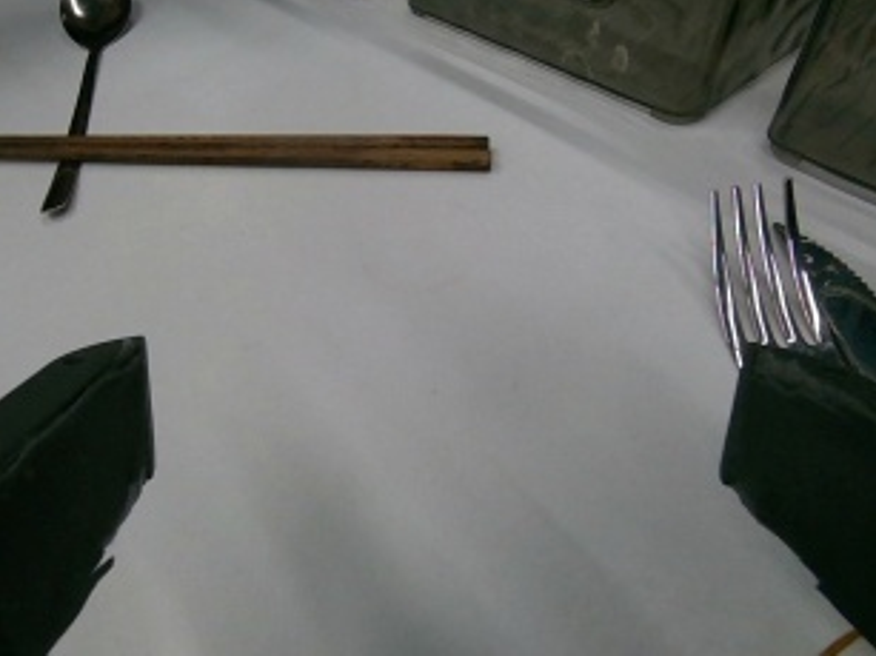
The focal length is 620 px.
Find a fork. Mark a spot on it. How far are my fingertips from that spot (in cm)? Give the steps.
Where the fingertips would meet: pixel (422, 349), depth ≈ 11.2 cm
Fork: pixel (771, 318), depth ≈ 15.3 cm
Ahead = object depth - fingertip depth = 15.3 - 11.2 = 4.1 cm
Right of the fingertips ≈ 9.0 cm
Down from the fingertips ≈ -0.5 cm
Total distance = √(ahead² + right² + down²) = √(4.1² + 9.0² + (-0.5)²) = 9.9 cm
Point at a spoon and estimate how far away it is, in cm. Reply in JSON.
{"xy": [95, 7], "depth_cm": 31.2}
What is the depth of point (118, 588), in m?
0.136
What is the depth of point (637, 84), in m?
0.208
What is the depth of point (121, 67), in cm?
29.5
